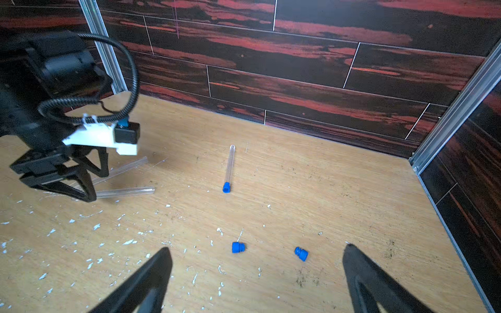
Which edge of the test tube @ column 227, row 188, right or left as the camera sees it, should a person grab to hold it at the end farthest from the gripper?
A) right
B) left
B
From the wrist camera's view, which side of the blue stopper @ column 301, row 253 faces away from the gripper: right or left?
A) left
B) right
B
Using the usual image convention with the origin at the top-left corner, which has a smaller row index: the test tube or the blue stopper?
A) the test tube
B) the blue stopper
A
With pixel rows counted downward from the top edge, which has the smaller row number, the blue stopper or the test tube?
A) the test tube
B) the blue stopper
A
